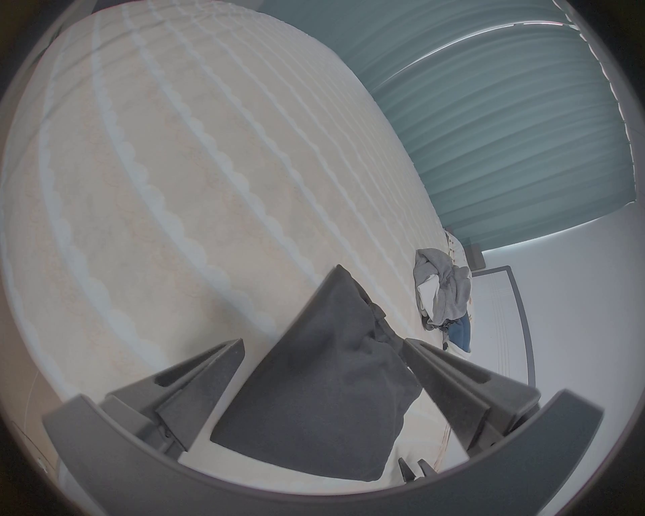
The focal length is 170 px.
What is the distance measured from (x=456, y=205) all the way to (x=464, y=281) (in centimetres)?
124.9

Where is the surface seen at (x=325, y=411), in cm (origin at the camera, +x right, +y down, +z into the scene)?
(0.4, 16.5, 15.0)

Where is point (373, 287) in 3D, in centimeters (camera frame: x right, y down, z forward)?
(8.5, 4.7, 27.9)

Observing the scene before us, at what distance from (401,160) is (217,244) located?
0.89 m

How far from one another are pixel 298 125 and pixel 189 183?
8.18 inches

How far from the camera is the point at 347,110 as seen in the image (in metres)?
0.42

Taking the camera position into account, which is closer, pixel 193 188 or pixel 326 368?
pixel 193 188

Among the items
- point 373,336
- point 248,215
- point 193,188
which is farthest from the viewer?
point 373,336

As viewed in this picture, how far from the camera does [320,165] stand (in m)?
0.26

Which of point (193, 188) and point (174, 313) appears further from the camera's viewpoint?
point (193, 188)

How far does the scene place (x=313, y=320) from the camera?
0.17 meters

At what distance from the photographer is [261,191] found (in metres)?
0.17

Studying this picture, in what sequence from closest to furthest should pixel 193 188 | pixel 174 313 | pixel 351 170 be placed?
pixel 174 313 → pixel 193 188 → pixel 351 170

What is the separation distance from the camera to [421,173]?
4.074 feet

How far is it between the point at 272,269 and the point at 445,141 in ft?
5.16

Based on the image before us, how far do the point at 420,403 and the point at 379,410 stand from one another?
289mm

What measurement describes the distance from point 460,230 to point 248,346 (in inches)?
72.93

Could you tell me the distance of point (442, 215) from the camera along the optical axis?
4.483 ft

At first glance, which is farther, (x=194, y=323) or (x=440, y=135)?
(x=440, y=135)

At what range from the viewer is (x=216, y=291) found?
0.13 m

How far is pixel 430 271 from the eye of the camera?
1.408 feet

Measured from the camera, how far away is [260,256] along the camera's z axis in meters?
0.16

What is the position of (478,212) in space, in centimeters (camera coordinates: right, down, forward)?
(135.5, -40.2, 116.1)
